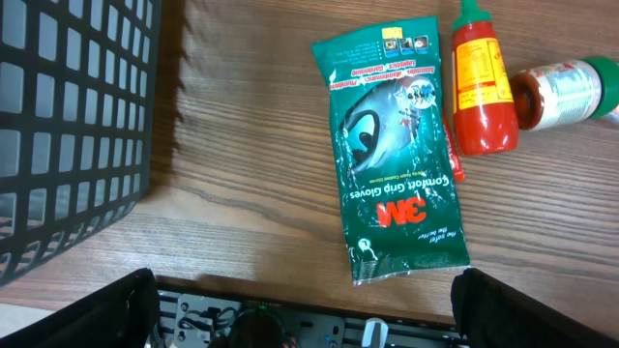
shift to point the fingers at the green lid at [471, 14] = 7 inches right, 3 inches up
range to the bottle at [485, 110] = 13 inches
the bottle at [485, 110] left-right offset from the gripper axis = 7 inches right
distance from camera to the green lid at [471, 14] = 13 inches
